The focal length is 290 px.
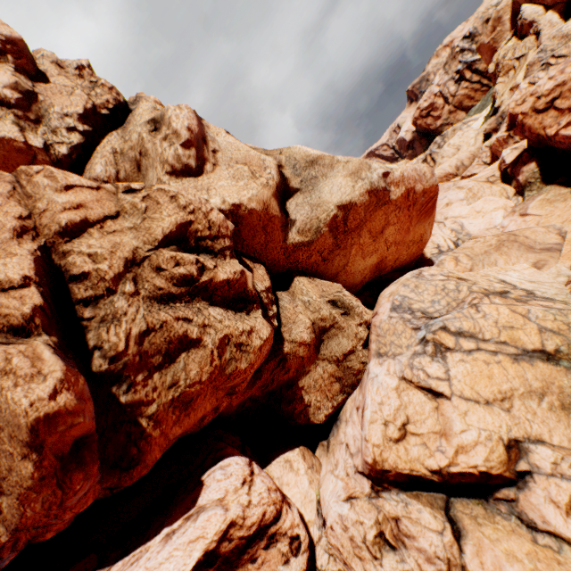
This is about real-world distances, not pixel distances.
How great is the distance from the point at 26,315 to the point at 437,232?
17.1m

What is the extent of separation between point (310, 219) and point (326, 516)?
9.72m

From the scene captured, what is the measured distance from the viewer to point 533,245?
12.2 meters

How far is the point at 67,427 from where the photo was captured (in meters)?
5.20

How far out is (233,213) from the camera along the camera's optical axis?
29.9ft

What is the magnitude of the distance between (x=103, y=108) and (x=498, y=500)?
19.5 m

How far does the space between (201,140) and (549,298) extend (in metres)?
12.8

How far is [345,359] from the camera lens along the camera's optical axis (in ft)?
35.9

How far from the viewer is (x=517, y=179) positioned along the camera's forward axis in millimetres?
16266

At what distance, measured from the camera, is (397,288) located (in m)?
10.9

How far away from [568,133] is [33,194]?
1996cm

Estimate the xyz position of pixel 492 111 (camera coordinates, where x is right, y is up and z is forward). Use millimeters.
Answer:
(18640, 15741, 25766)

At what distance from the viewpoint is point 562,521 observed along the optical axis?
590 centimetres

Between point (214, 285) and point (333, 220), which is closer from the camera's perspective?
point (214, 285)

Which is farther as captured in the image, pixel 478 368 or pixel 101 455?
pixel 478 368

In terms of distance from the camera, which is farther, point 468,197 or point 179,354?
point 468,197

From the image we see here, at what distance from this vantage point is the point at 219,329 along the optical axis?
7918 millimetres

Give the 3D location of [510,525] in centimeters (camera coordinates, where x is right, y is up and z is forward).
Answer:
(514, -549, 652)

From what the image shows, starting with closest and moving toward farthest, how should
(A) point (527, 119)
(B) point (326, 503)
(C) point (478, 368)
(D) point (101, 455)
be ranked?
(D) point (101, 455) < (C) point (478, 368) < (B) point (326, 503) < (A) point (527, 119)

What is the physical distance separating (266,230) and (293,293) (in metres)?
2.65

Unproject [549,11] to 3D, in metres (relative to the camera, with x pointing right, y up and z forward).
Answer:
(19.33, 20.12, 20.94)

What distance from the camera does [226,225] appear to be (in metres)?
8.47

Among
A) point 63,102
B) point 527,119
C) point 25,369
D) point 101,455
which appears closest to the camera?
point 25,369
